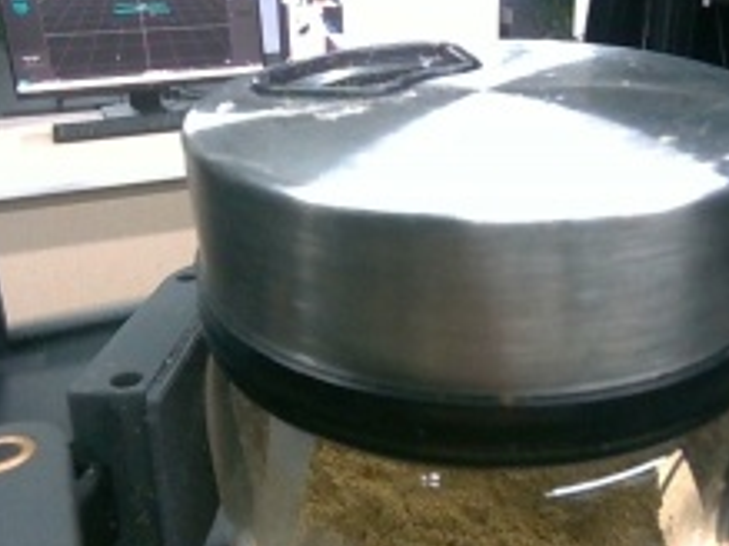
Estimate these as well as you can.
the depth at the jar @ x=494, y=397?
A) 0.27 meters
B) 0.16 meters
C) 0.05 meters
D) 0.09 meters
C)
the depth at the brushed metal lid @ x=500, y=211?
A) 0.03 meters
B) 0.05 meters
B)
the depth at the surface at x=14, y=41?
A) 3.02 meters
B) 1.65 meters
B)
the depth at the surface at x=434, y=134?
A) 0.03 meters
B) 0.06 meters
B)
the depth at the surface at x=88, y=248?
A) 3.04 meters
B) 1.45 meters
B)
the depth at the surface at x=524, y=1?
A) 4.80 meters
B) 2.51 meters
A)
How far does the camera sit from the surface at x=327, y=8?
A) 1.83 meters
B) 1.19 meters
A)
